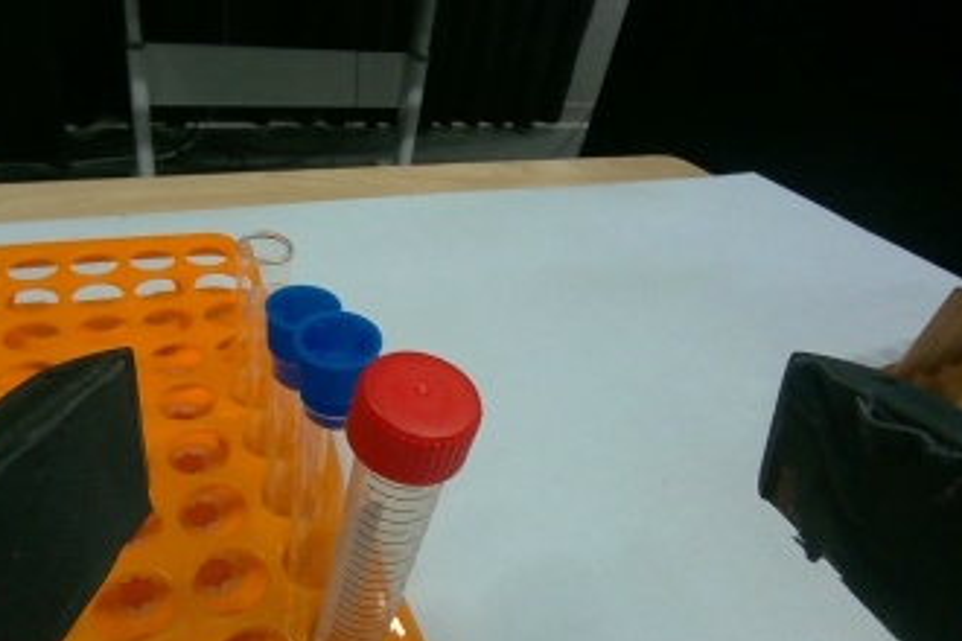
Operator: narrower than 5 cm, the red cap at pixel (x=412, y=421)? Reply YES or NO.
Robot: YES
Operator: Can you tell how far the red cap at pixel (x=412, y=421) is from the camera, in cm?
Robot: Approx. 9.5 cm
